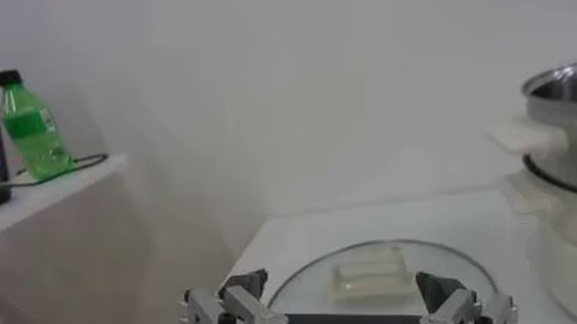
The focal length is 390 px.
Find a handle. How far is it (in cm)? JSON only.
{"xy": [523, 136], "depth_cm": 33.5}
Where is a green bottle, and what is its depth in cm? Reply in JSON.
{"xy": [26, 115], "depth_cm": 57.3}
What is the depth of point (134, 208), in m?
0.868
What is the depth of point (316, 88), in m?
0.690
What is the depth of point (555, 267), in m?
0.385
